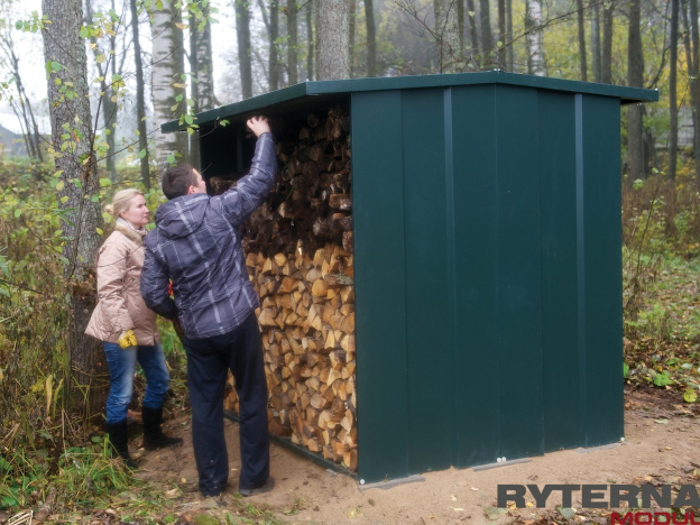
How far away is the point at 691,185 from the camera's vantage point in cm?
1462

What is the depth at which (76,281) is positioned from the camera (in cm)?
537

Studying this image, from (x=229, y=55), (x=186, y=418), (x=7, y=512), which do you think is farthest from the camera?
(x=229, y=55)

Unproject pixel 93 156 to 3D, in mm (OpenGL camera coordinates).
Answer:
(-1910, 790, -5241)

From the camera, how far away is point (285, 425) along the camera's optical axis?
5.29 meters

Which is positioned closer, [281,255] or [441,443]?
[441,443]

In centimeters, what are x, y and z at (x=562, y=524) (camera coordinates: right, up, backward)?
(116, -144, -385)

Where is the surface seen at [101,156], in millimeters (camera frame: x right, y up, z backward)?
(-1882, 803, -5327)

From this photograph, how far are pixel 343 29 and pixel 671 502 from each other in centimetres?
632

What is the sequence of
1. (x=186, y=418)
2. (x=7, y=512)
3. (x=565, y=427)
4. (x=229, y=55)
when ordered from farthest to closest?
(x=229, y=55)
(x=186, y=418)
(x=565, y=427)
(x=7, y=512)

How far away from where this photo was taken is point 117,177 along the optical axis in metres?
22.9

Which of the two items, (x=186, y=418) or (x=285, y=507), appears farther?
(x=186, y=418)

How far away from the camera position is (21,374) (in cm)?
471

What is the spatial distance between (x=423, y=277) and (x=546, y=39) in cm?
3077

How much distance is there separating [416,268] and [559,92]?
160 centimetres

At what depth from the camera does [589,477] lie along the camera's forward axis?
4.44m

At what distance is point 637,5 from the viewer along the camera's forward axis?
15.2 meters

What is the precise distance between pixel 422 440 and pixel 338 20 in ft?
18.5

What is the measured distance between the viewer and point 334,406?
4.59 meters

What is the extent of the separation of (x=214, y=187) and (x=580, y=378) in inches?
133

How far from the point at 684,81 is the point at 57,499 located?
2575cm

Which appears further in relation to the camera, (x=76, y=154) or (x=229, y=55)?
(x=229, y=55)

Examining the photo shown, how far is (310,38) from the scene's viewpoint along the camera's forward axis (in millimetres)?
20533
